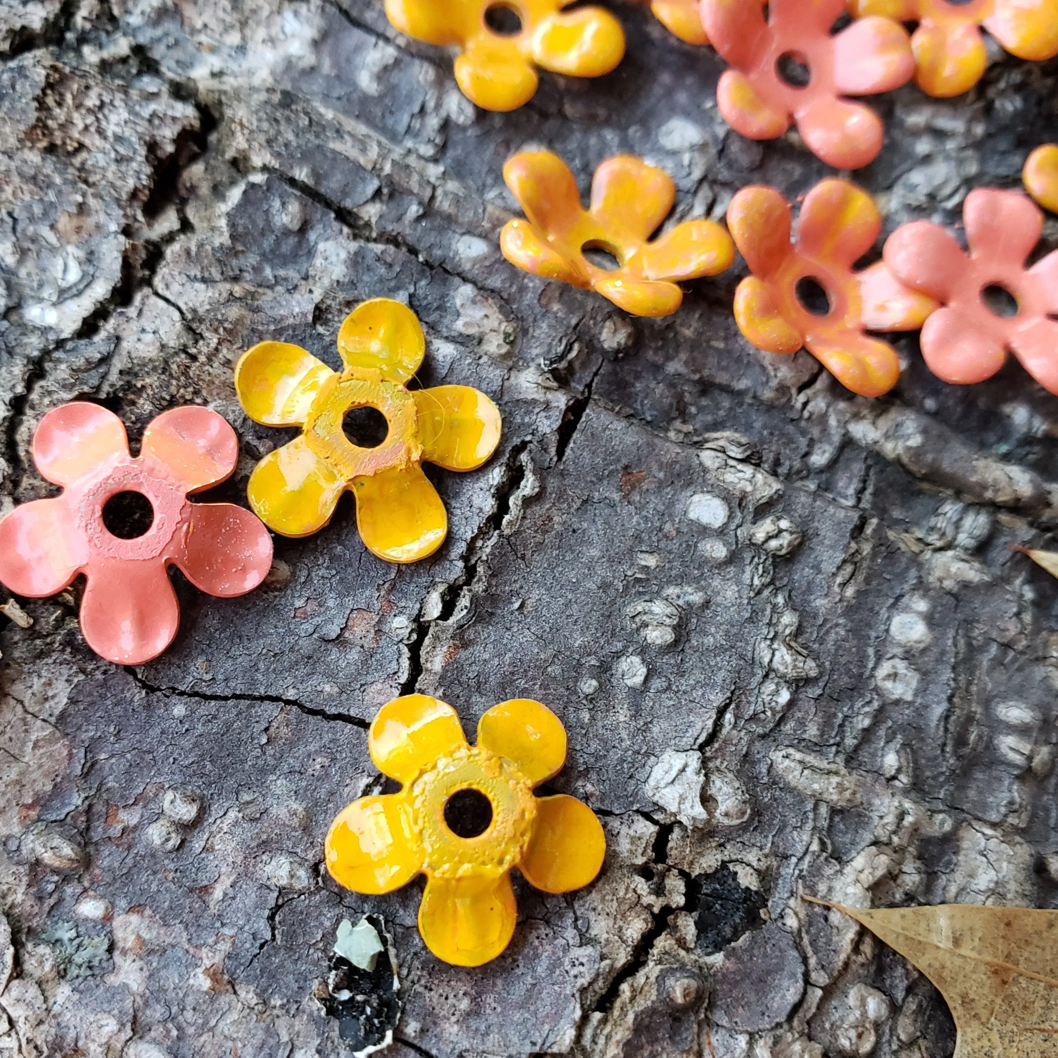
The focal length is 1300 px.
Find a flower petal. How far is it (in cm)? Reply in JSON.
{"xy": [294, 490], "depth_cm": 10.4}
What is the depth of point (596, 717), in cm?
10.5
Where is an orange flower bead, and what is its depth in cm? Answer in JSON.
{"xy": [456, 842], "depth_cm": 9.6}
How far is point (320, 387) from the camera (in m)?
0.104
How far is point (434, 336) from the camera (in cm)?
11.1
